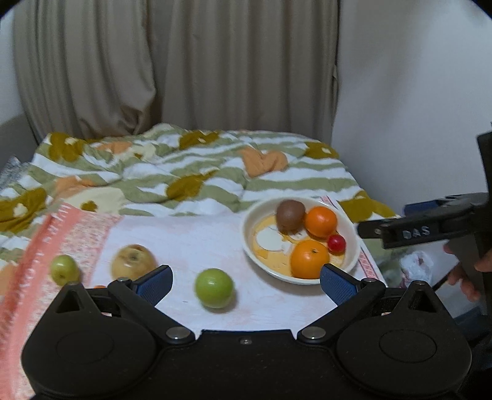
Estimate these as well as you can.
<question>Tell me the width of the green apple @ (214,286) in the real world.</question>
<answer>Approximately 4.8 cm.</answer>
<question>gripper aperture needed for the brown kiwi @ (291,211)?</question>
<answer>Roughly 4.9 cm.</answer>
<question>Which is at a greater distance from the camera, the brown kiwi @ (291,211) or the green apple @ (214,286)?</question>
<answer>The brown kiwi is further away.</answer>
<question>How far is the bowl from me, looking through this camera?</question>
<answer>That's 41.5 cm.</answer>
